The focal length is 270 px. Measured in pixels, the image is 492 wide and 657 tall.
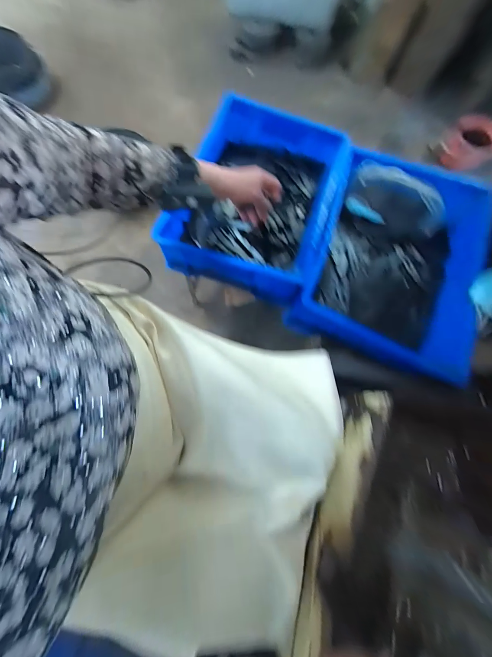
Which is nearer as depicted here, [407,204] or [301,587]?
[301,587]

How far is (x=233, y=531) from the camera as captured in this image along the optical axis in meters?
0.400

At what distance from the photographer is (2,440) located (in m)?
0.138

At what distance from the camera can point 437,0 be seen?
1355 mm

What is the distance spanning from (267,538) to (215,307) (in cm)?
95.8

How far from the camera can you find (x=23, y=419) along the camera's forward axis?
14.5cm

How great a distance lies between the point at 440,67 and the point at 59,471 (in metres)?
2.749

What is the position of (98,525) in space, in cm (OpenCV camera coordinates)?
(-9.7, 12.5, 18.0)

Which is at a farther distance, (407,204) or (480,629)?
(407,204)

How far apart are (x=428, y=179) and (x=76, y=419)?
739 millimetres

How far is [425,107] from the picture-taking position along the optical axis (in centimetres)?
164.9

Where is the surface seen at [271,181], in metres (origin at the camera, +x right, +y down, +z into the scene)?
(0.039, -0.256, 0.458)

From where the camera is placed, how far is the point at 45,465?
15.3 centimetres

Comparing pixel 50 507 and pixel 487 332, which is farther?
pixel 487 332

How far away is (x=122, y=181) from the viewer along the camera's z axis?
30.5 centimetres

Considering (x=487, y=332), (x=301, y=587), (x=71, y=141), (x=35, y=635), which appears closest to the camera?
(x=35, y=635)

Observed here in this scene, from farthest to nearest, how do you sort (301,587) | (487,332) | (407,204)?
(407,204), (487,332), (301,587)

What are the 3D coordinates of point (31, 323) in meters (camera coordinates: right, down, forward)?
(-0.125, -0.003, 0.146)

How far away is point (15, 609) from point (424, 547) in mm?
534

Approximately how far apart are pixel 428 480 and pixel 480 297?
1.235ft

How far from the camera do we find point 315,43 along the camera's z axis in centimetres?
155.1

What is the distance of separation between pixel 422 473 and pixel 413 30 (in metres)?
2.247

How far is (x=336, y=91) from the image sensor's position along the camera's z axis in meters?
1.680
